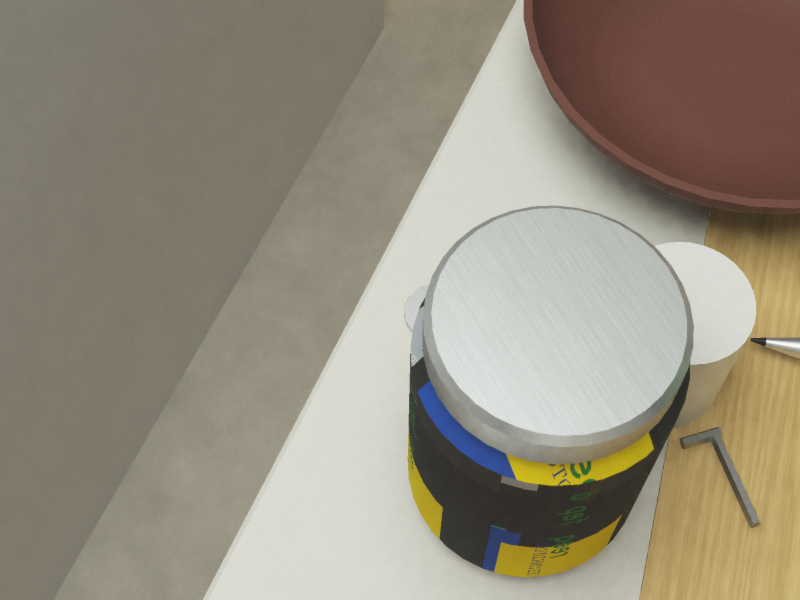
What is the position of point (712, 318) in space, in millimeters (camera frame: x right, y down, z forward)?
(89, 5, 367)

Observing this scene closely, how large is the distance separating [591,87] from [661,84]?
0.091ft

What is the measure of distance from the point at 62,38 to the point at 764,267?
1.998 feet

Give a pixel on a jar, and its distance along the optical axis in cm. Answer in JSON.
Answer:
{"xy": [543, 386], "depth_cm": 29.7}

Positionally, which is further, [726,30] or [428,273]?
[726,30]

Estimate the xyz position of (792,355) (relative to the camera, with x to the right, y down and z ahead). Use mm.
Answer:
(125, 18, 410)

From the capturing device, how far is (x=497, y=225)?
31.7cm

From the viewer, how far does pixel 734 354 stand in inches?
14.36

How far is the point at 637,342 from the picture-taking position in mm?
303

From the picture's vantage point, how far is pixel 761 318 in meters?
0.421

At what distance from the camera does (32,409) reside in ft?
3.515

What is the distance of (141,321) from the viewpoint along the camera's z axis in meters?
1.226

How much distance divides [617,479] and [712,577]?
87 mm

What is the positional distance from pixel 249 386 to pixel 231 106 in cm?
32.0

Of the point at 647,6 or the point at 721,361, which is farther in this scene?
the point at 647,6

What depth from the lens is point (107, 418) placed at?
1237 millimetres

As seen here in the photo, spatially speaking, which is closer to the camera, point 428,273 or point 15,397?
point 428,273

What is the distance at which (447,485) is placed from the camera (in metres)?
0.338
